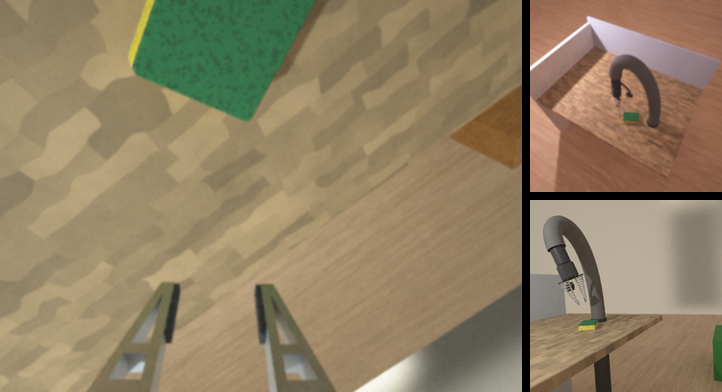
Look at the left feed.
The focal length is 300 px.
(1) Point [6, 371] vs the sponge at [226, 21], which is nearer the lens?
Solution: The sponge at [226, 21].
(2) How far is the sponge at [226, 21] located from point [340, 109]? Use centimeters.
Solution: ~13.1 centimeters.
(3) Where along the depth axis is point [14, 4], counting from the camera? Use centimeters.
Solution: ~13.0 centimeters.
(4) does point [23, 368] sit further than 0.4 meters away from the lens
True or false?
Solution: False.
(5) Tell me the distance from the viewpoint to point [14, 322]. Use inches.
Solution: ~9.3 inches.
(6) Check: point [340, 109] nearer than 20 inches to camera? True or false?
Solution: True.
